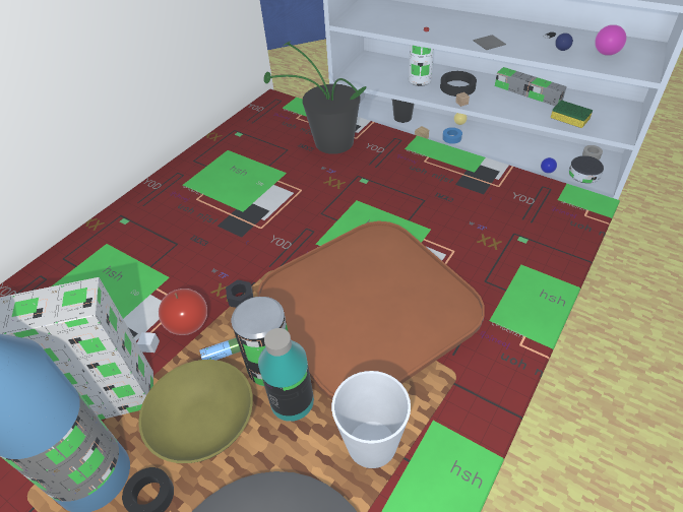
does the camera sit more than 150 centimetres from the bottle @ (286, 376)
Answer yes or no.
No

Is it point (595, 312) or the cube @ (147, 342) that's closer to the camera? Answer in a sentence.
The cube @ (147, 342) is in front.

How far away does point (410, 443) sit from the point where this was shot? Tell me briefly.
67.7 centimetres, roughly.

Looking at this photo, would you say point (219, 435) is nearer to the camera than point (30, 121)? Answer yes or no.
Yes

